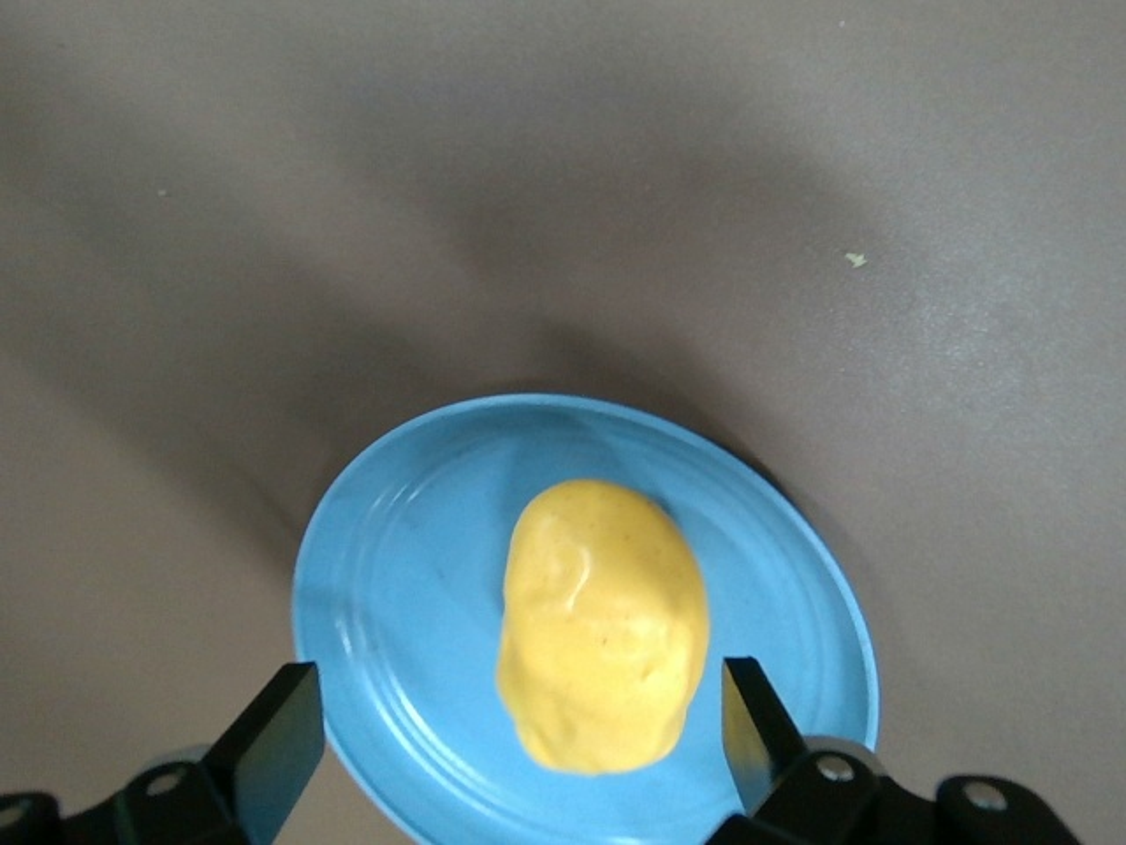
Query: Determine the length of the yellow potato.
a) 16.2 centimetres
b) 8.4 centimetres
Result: b
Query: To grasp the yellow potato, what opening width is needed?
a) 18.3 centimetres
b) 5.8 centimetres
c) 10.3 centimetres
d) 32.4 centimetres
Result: b
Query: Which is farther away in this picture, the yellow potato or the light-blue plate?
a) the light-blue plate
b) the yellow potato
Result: a
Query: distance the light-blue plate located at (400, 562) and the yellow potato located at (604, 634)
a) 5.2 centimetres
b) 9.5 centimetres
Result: b
